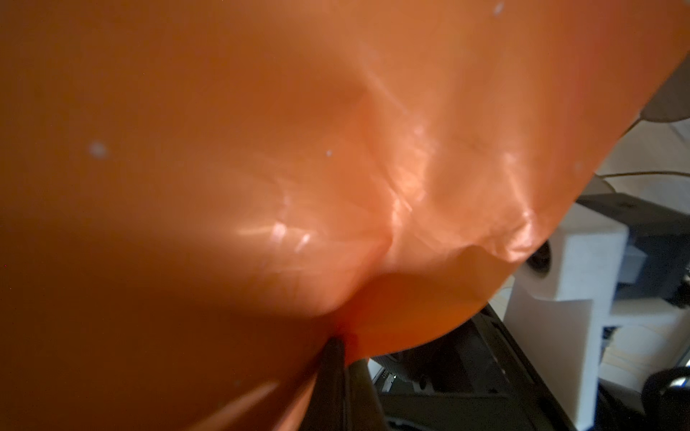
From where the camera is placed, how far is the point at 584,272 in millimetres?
84

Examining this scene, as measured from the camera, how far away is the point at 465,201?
0.204 ft

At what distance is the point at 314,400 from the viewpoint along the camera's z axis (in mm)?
64

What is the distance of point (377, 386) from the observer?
0.14 meters

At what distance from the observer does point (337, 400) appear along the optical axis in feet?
0.21

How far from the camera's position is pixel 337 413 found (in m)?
0.06

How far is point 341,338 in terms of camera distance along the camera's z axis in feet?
0.31
